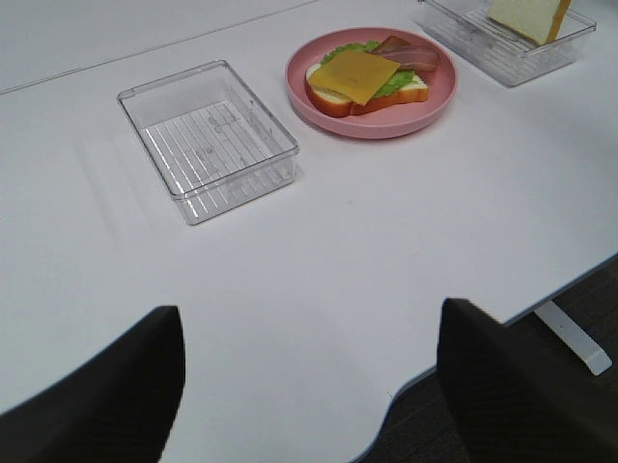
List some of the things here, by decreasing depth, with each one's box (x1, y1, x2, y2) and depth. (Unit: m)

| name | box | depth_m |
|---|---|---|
| green lettuce leaf | [321, 41, 379, 65] | 0.626 |
| bacon slice | [371, 36, 438, 71] | 0.601 |
| green lettuce leaf | [373, 70, 415, 98] | 0.577 |
| yellow cheese slice | [308, 50, 400, 105] | 0.576 |
| pink plate | [286, 27, 458, 139] | 0.563 |
| bread slice | [305, 64, 429, 118] | 0.559 |

